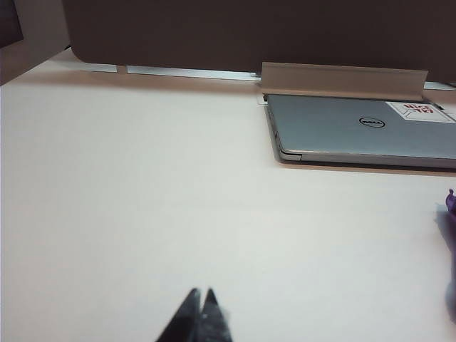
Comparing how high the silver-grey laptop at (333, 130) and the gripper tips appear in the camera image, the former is higher.
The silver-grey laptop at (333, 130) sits 45 centimeters from the gripper's fingertips.
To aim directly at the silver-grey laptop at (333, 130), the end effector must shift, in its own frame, down.
